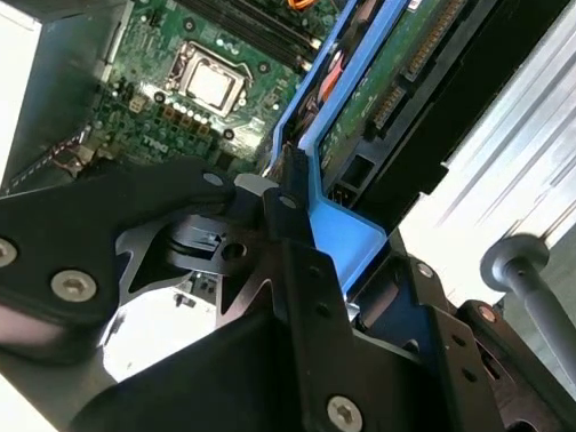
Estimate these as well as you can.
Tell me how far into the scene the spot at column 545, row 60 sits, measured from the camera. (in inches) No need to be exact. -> 17
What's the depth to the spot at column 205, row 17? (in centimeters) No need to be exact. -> 40
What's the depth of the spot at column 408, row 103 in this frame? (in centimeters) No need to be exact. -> 12
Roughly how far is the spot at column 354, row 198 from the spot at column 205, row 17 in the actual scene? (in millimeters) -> 327
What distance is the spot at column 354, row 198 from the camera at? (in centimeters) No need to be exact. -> 13
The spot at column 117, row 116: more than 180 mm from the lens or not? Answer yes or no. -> Yes
